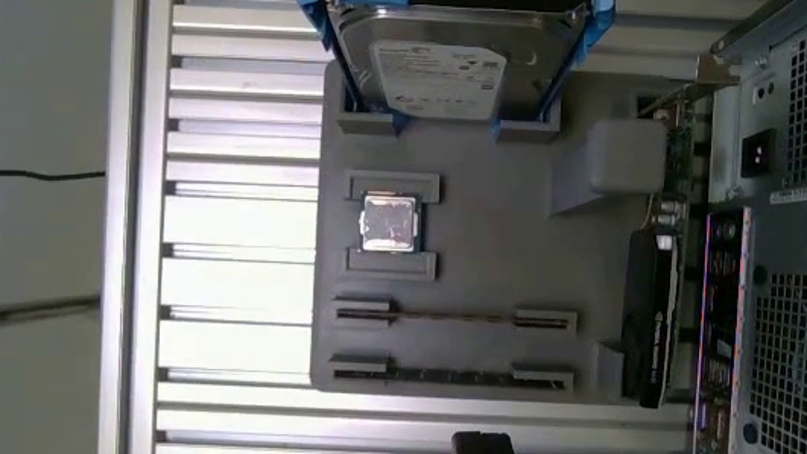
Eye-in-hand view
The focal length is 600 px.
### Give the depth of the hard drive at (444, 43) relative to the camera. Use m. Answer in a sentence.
Looking through the camera, the hard drive at (444, 43) is about 0.248 m away.

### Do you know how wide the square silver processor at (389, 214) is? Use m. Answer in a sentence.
The real-world width of the square silver processor at (389, 214) is close to 0.035 m.

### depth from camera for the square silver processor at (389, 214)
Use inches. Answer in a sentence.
The estimated depth of the square silver processor at (389, 214) from the camera is 14.1 in.

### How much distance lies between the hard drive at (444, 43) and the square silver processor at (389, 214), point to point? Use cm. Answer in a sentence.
A straight line from the hard drive at (444, 43) to the square silver processor at (389, 214) would be 12.9 cm long.

